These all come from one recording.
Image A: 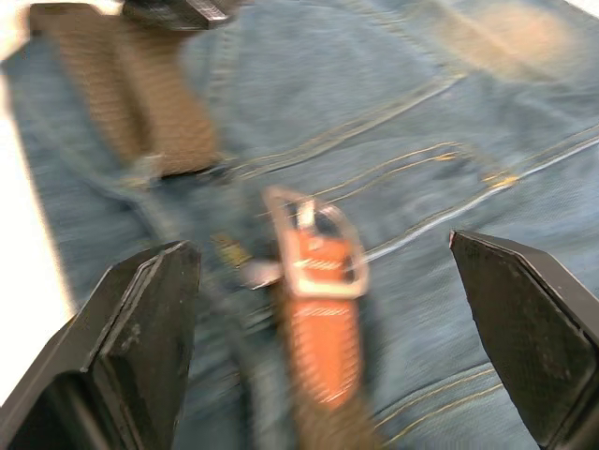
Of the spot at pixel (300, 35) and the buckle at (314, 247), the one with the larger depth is the spot at pixel (300, 35).
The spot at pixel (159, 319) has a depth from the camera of 0.072 metres.
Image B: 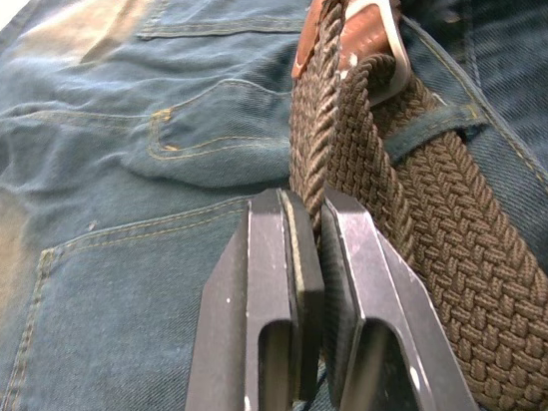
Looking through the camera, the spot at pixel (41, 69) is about 0.375 metres away.
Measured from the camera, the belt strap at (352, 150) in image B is 0.133 metres away.
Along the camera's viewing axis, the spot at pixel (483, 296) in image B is 0.107 metres out.
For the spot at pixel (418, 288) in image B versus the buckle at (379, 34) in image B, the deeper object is the buckle at (379, 34) in image B.
